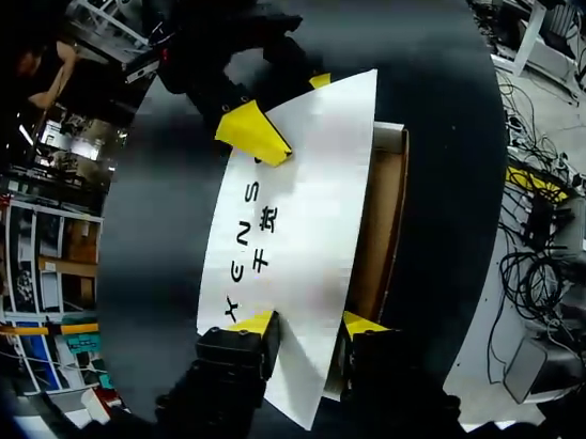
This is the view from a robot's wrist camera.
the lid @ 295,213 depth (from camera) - 12 cm.
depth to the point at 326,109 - 11 cm.
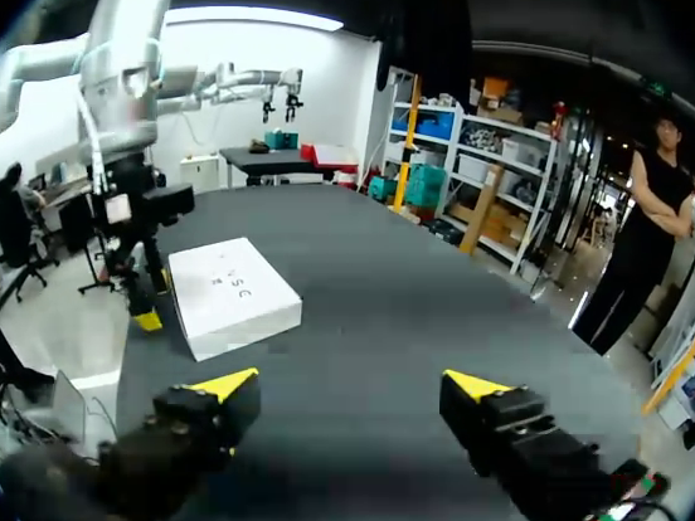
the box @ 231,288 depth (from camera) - 31 cm.
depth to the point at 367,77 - 316 cm.
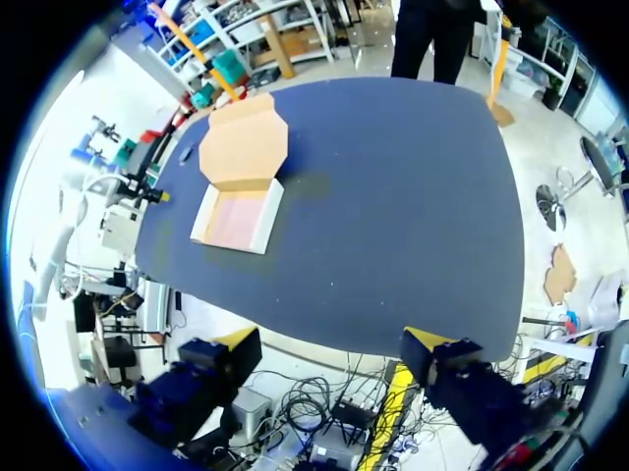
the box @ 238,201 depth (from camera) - 43 cm.
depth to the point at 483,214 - 29 cm.
